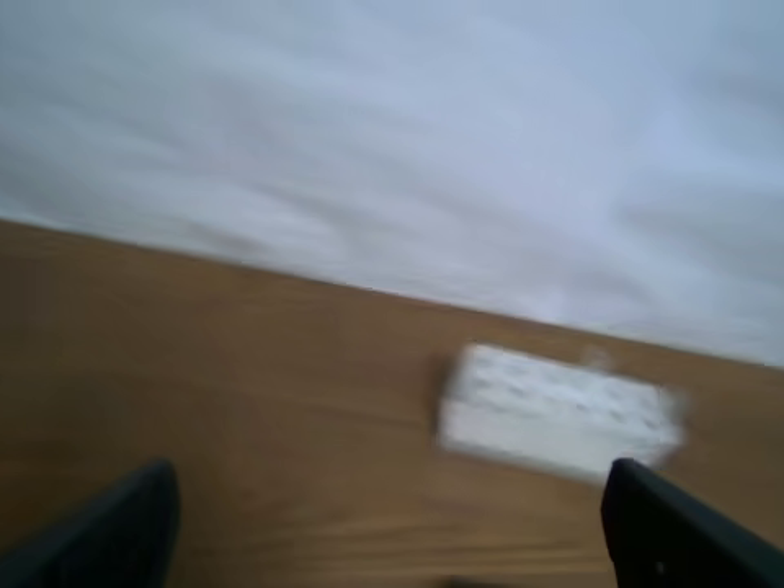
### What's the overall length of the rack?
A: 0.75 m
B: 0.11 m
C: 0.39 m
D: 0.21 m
D

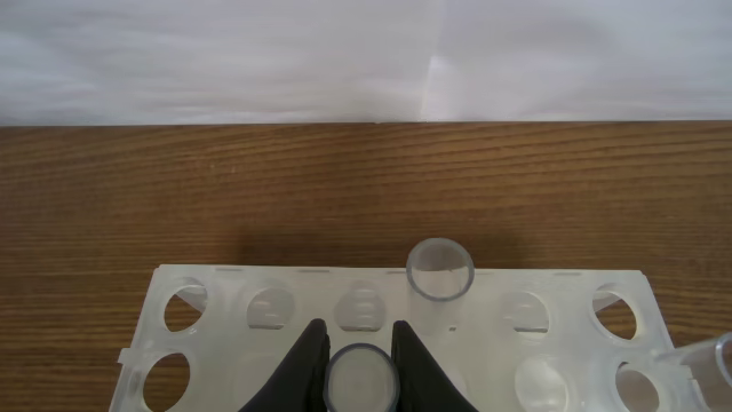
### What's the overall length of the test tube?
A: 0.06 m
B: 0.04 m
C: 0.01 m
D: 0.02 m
B

